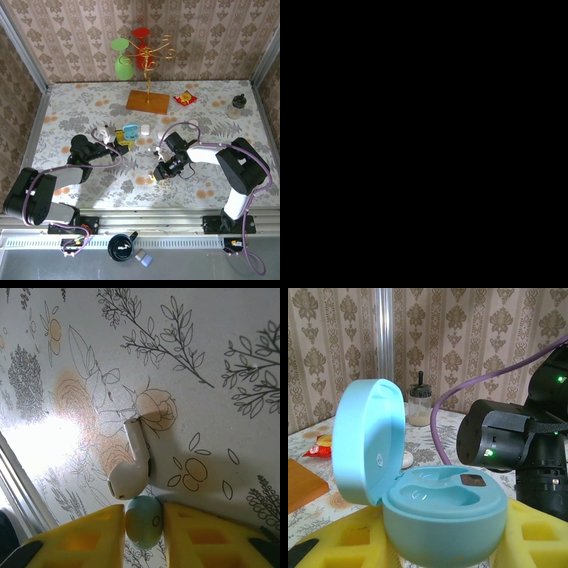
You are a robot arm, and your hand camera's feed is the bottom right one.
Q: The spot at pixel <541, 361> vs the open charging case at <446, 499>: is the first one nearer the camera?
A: nope
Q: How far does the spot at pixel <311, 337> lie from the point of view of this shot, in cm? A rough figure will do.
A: 59 centimeters or so.
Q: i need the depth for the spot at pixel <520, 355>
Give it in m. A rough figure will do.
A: It's 0.66 meters away.
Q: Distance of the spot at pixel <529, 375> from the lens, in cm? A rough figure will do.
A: The camera is 67 centimeters from the spot at pixel <529, 375>.
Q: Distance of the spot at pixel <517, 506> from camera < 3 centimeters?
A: nope
